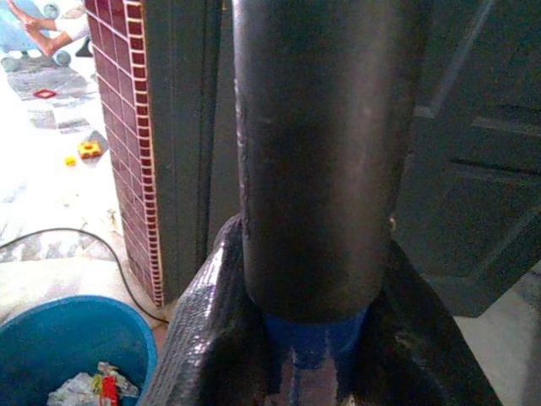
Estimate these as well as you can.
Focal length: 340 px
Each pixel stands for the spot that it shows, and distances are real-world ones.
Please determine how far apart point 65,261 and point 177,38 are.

It comes to 719 mm.

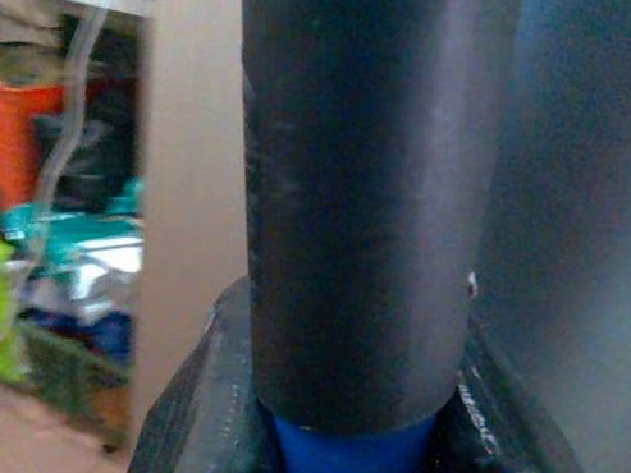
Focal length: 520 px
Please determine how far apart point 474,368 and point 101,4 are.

It comes to 725 mm.

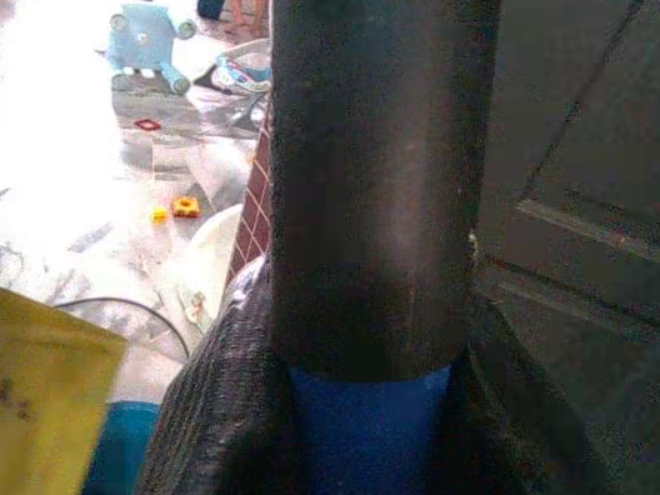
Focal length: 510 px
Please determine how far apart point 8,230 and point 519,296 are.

It comes to 1074 mm.

